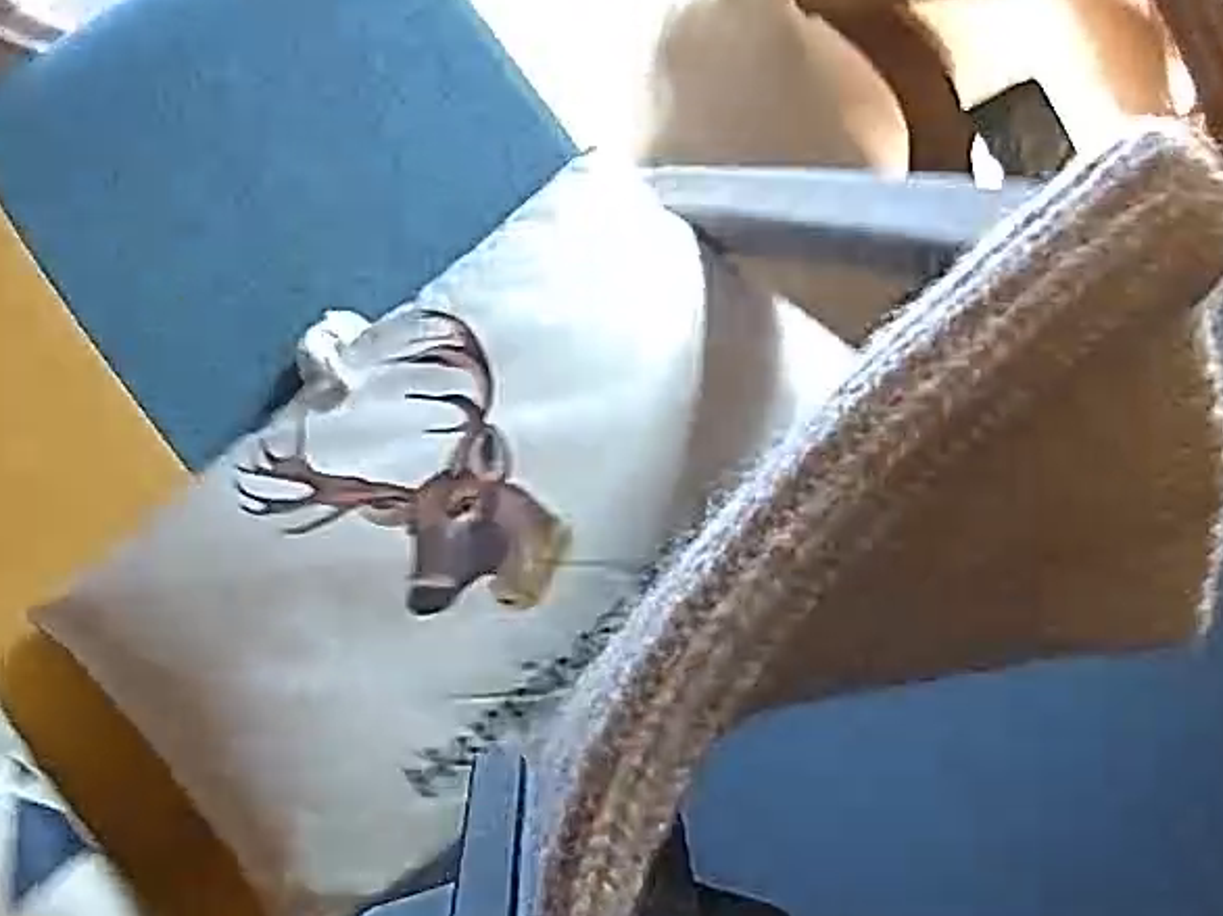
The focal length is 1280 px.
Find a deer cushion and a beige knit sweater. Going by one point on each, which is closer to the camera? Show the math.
Deer cushion: at (403, 562), depth ≈ 75.8 cm
Beige knit sweater: at (1017, 476), depth ≈ 9.9 cm
Comparison: 9.9 < 75.8
Answer: beige knit sweater
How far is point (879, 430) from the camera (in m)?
0.09
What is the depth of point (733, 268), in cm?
85.3
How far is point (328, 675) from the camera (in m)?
0.74
